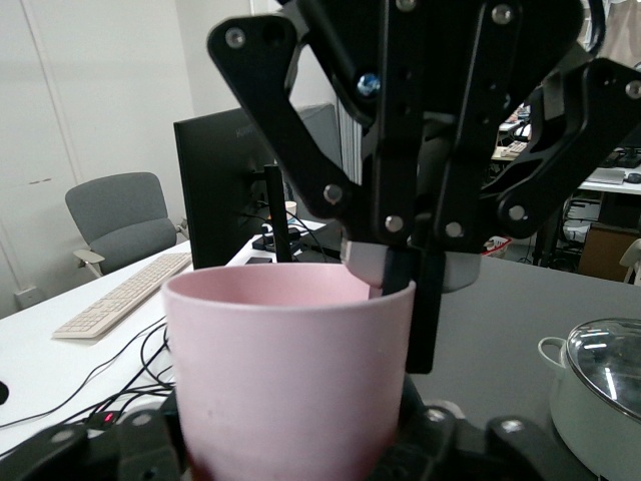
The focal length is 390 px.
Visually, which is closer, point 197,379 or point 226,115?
point 197,379

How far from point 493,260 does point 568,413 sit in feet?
2.130

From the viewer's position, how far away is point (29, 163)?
6.175ft

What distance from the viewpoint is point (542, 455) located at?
9.3cm

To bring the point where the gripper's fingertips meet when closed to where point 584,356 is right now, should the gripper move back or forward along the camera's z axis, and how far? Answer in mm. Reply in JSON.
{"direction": "forward", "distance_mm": 378}

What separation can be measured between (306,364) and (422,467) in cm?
3.4

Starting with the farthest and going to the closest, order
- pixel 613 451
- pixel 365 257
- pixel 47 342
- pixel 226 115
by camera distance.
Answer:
1. pixel 47 342
2. pixel 226 115
3. pixel 613 451
4. pixel 365 257

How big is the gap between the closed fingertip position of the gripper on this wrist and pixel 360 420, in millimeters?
65

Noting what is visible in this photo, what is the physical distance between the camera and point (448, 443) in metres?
0.099

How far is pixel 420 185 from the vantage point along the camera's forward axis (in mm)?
126

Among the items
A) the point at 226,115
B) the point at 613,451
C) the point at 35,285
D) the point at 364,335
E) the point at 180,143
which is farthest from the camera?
the point at 35,285

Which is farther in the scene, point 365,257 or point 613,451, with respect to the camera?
point 613,451

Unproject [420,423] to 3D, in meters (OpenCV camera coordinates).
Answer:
(0.027, 0.050, 0.109)

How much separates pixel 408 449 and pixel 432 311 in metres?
0.048

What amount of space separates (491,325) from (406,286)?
82.3 cm

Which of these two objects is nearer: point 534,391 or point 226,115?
point 534,391

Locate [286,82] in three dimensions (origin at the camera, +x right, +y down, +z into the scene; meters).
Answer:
(-0.011, -0.047, 0.111)

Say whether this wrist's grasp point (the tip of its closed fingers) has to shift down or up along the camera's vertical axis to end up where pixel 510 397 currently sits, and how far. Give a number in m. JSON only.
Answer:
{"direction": "down", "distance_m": 0.199}

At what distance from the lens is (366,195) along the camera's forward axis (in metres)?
0.119

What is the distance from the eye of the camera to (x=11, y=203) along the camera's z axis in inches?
73.16

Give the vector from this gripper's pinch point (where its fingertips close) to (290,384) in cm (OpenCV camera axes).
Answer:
(0.2, -2.8, -6.9)

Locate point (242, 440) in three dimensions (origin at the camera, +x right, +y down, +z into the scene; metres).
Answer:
(-0.021, 0.051, 0.100)

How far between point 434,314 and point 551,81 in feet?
0.281

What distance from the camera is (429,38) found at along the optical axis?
0.108 meters

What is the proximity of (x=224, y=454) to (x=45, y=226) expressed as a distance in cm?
236.4

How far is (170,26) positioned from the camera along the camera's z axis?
7.618 feet

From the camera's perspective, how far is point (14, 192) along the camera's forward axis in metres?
1.858
